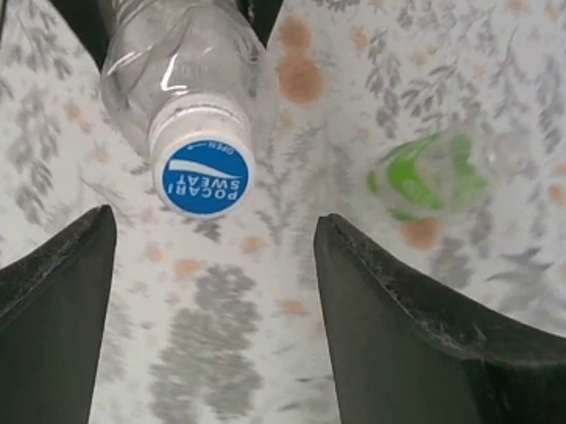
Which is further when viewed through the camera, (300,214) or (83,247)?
(300,214)

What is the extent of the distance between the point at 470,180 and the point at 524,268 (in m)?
0.208

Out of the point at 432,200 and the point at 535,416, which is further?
the point at 432,200

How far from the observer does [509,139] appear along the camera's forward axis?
625 mm

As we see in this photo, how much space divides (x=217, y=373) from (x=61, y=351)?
0.407 m

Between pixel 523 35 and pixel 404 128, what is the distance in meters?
0.185

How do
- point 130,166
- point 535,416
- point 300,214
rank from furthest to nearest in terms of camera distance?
1. point 300,214
2. point 130,166
3. point 535,416

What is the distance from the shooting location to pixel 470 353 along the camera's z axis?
2.78 inches

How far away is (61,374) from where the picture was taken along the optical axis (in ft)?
0.335

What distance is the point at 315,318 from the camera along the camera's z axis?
20.92 inches

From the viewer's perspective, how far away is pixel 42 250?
0.111 m

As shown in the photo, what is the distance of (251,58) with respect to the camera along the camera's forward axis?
21.1 cm

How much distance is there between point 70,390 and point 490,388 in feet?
0.253

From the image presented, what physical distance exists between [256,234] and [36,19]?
25.2 centimetres

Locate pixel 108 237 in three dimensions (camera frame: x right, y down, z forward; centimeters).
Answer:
(-4.1, 0.6, 14.1)

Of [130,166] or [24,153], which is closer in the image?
[24,153]

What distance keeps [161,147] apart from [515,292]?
0.511 meters

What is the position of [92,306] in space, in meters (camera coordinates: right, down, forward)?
(-0.039, 0.019, 0.124)

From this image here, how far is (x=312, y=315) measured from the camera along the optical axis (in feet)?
1.739

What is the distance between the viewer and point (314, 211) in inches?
21.26

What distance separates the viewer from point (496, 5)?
64.0cm

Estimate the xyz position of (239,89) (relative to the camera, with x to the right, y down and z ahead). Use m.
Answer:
(-0.014, -0.040, 0.197)

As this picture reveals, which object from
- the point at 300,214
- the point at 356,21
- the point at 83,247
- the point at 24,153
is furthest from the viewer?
the point at 356,21
